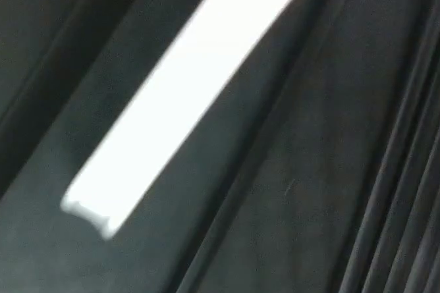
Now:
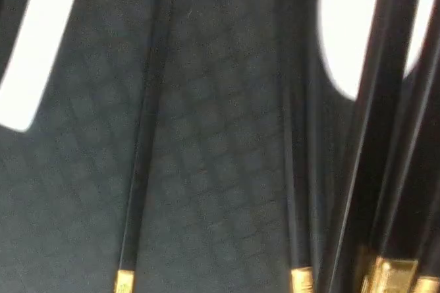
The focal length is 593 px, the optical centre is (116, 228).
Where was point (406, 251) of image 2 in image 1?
moved
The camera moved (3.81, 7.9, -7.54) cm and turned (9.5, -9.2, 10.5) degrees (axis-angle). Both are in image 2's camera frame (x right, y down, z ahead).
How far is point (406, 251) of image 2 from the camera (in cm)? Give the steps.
Match in image 1: it moved, so can't triangulate
Estimated depth ≈ 10.6 cm
